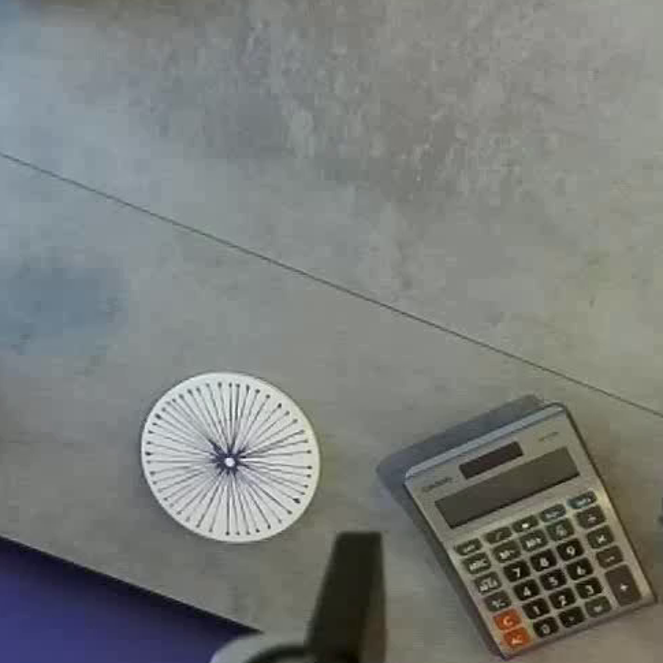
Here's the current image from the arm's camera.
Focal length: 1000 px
estimated width of the calculator (inches): 4.0
